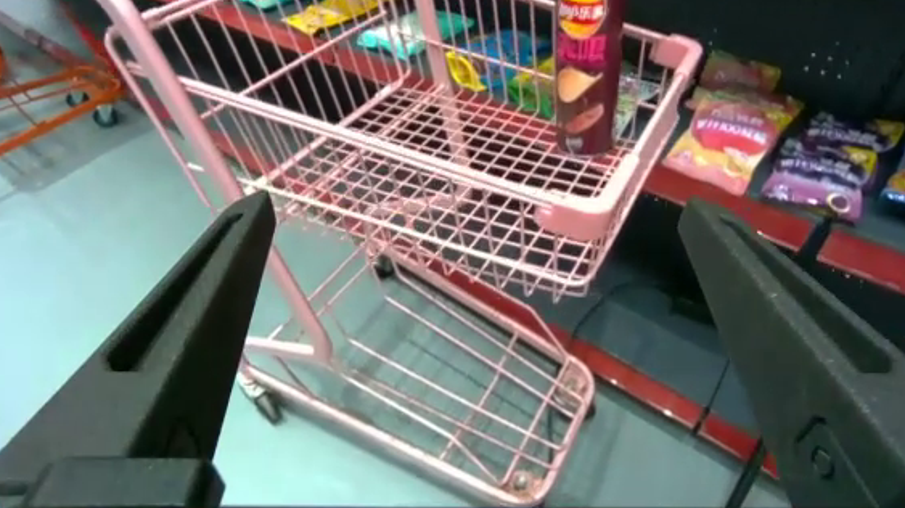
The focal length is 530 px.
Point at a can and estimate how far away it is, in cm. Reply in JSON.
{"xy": [587, 42], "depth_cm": 50.6}
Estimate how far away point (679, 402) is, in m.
0.918
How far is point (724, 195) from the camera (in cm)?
69.1
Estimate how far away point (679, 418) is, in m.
0.902
